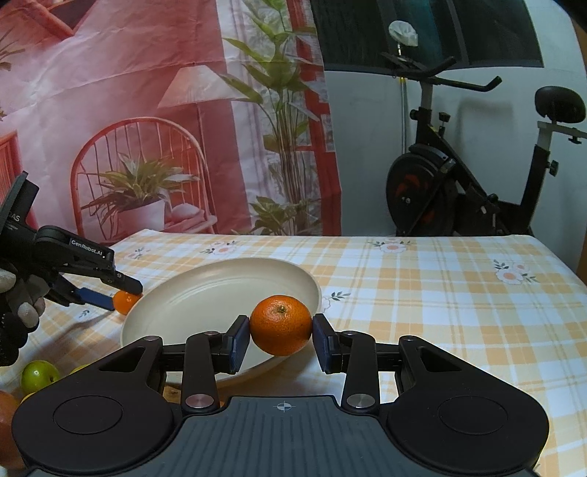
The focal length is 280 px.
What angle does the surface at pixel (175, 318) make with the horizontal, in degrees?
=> 4°
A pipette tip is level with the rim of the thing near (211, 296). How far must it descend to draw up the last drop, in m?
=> 0.021 meters
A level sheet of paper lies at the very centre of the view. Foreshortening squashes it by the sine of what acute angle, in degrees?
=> 21°
